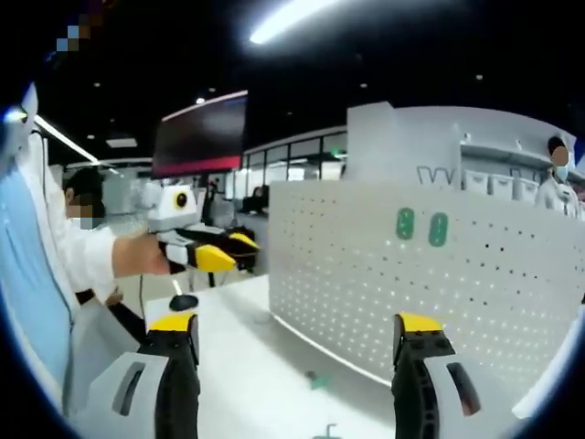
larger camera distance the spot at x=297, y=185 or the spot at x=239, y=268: spot at x=239, y=268
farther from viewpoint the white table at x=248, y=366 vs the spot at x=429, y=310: white table at x=248, y=366
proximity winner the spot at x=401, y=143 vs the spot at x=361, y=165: spot at x=401, y=143
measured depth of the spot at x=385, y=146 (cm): 241.3
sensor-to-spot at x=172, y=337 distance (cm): 6.9
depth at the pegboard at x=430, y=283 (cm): 22.0
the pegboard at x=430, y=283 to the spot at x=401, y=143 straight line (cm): 274.8
